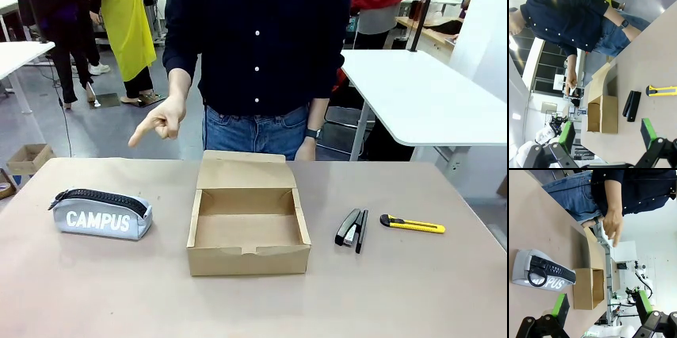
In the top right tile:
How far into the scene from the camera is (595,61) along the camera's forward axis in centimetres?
415.1

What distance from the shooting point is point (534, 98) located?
581.9 cm

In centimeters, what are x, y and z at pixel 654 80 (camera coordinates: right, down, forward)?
(20.8, -1.3, 39.4)

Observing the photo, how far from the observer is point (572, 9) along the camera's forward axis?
0.612 meters

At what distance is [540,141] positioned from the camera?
6.531 ft

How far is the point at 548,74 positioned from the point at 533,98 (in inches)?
58.45

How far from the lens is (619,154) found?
19.96 inches

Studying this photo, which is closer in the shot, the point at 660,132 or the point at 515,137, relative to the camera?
the point at 660,132

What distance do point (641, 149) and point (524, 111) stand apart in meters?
5.750

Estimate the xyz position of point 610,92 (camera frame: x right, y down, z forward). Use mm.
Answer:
(100, 50, 719)

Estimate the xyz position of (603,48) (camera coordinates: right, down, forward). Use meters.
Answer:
(0.072, -0.242, 0.832)

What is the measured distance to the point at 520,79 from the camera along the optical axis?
408.6 centimetres

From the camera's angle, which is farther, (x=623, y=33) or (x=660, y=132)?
(x=623, y=33)

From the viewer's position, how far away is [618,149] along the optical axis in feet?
1.722

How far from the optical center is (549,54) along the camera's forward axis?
6.688m

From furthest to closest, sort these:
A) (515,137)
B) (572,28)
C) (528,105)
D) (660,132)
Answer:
1. (528,105)
2. (515,137)
3. (572,28)
4. (660,132)

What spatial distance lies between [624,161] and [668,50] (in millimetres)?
467

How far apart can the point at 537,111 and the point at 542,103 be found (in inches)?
19.55

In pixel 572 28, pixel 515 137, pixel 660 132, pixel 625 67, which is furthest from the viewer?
pixel 515 137

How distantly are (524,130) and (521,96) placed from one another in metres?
1.802

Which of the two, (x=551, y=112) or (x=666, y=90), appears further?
(x=551, y=112)

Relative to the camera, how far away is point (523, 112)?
4.938 meters

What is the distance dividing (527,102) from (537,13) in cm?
584.0
